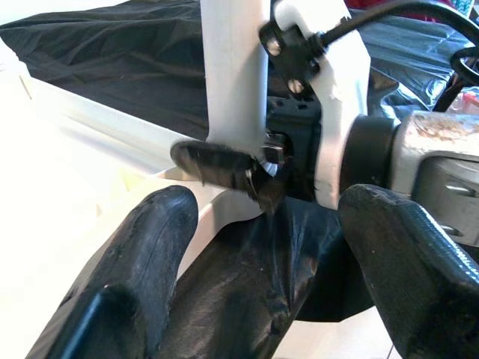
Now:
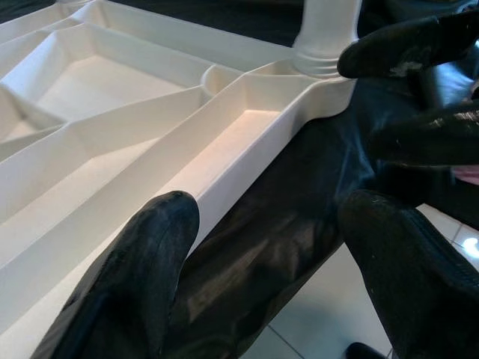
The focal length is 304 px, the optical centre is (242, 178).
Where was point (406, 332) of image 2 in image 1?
on the gripper
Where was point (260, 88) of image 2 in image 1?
hidden
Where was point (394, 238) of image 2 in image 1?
on the gripper
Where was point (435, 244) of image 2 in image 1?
on the gripper
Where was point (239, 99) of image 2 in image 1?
hidden
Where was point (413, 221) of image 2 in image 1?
on the gripper
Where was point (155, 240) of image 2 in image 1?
on the gripper
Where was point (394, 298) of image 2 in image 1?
on the gripper
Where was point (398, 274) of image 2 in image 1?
on the gripper
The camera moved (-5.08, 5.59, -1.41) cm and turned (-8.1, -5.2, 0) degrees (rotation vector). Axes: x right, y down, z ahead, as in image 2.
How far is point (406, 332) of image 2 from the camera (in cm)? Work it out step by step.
Match in image 1: it moves with the camera, so can't triangulate
Estimated depth ≈ 6.8 cm
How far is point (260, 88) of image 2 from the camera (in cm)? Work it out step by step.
Match in image 1: hidden, so can't triangulate
Estimated depth ≈ 22.0 cm
